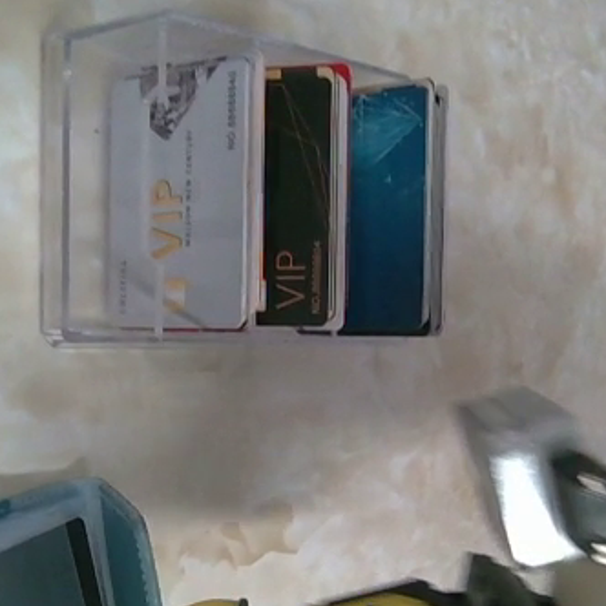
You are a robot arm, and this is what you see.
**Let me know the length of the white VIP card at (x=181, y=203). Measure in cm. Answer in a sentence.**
The longest visible dimension of the white VIP card at (x=181, y=203) is 8.7 cm.

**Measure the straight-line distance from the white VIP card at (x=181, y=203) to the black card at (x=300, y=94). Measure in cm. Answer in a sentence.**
The straight-line distance between the white VIP card at (x=181, y=203) and the black card at (x=300, y=94) is 5.4 cm.

